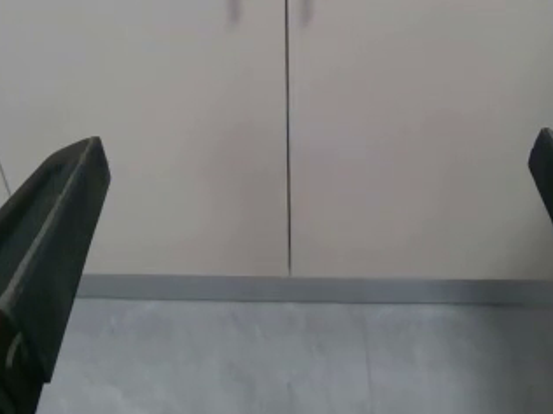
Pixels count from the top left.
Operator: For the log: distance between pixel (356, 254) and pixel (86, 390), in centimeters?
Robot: Best guess: 46.1 cm.
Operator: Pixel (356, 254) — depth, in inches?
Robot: About 34.8 in from the camera.
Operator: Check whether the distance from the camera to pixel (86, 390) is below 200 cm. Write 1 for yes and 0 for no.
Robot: 1
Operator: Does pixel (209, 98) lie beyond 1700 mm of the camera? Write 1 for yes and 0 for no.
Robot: 0
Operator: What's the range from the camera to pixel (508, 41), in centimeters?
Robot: 66.1 cm from the camera.
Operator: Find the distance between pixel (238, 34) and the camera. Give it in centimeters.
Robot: That's 66.3 cm.
